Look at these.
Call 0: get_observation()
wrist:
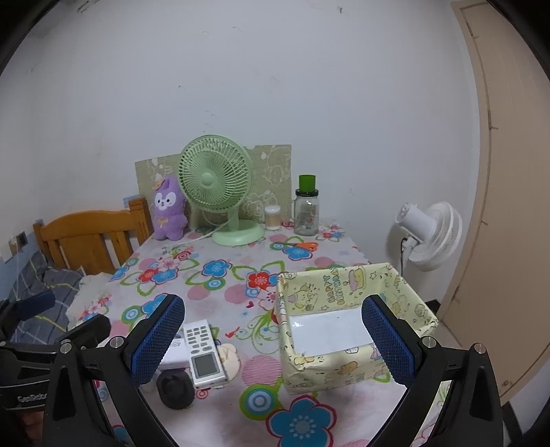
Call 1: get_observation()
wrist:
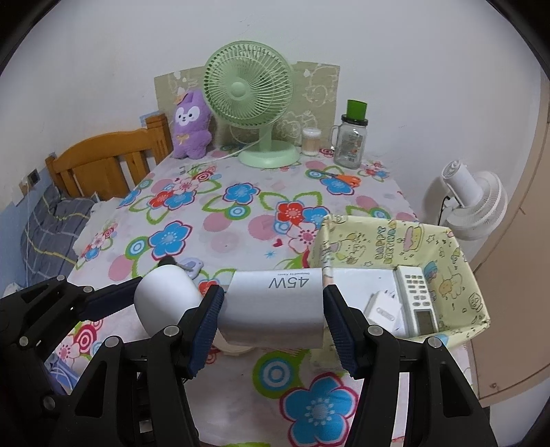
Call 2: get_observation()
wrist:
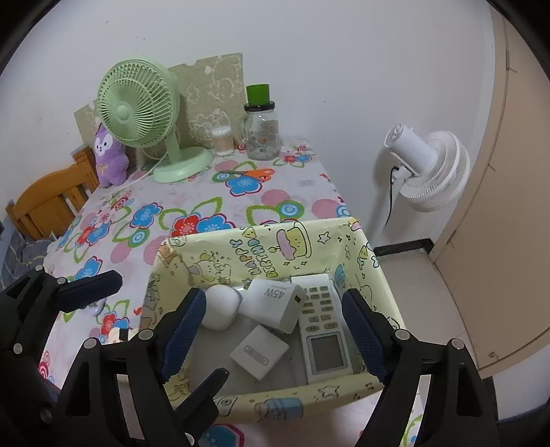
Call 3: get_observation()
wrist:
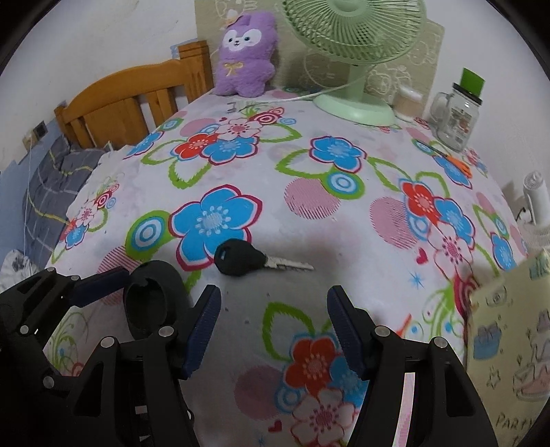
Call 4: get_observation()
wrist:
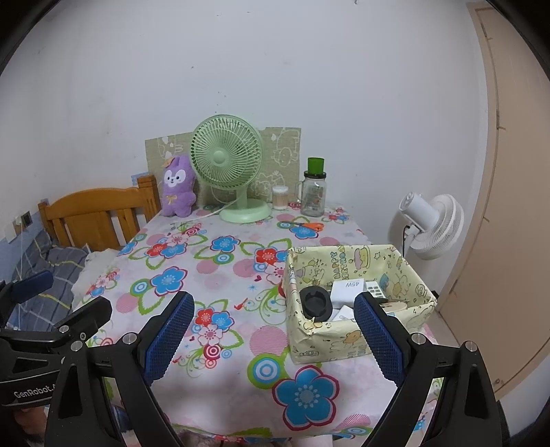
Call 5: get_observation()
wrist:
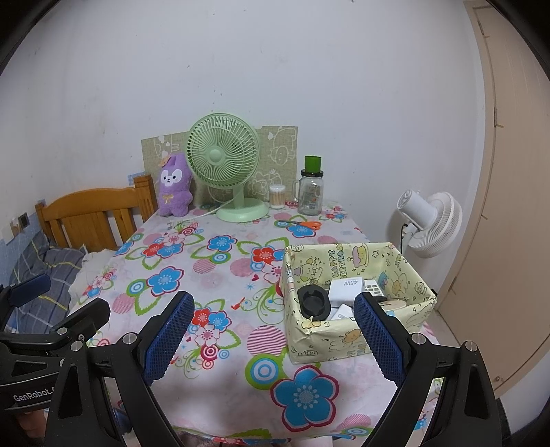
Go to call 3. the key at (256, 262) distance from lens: 15.6 cm
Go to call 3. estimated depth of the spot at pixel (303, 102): 35.7 cm
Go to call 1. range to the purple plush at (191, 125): 52.4 cm
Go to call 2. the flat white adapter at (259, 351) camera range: 17.6 cm
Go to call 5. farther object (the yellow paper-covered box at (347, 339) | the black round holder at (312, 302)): The black round holder
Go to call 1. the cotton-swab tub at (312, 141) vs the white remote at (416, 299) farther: The cotton-swab tub
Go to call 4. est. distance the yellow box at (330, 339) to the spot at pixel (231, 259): 31.9 cm
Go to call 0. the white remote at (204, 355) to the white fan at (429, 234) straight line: 79.4 cm
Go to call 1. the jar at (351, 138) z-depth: 47.4 cm
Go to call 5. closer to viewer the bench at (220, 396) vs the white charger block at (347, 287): The bench
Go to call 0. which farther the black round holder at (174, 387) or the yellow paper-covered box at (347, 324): The yellow paper-covered box
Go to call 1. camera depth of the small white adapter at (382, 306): 21.9 cm
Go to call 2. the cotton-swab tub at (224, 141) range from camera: 51.3 cm
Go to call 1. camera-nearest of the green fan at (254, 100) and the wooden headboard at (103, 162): The green fan
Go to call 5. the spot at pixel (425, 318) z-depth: 22.2 cm
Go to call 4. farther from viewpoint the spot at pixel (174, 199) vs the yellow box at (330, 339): The spot at pixel (174, 199)
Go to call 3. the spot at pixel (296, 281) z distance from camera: 15.1 cm
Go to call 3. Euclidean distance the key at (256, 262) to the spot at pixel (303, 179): 10.8 cm
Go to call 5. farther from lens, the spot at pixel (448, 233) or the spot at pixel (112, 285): The spot at pixel (448, 233)
